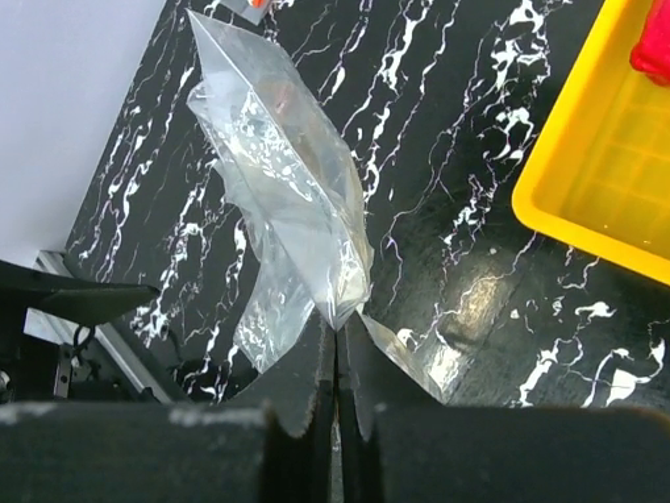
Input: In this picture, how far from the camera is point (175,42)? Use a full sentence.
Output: The range from the camera to point (175,42) is 65.5 cm.
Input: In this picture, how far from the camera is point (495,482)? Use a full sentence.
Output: The range from the camera to point (495,482) is 3.1 cm.
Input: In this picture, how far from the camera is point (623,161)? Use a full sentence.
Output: The range from the camera to point (623,161) is 33.4 cm.
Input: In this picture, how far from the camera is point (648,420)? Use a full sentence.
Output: The range from the camera to point (648,420) is 3.3 cm.
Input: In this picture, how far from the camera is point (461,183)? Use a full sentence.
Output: The range from the camera to point (461,183) is 40.3 cm.
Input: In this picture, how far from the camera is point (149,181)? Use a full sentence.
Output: The range from the camera to point (149,181) is 64.7 cm.
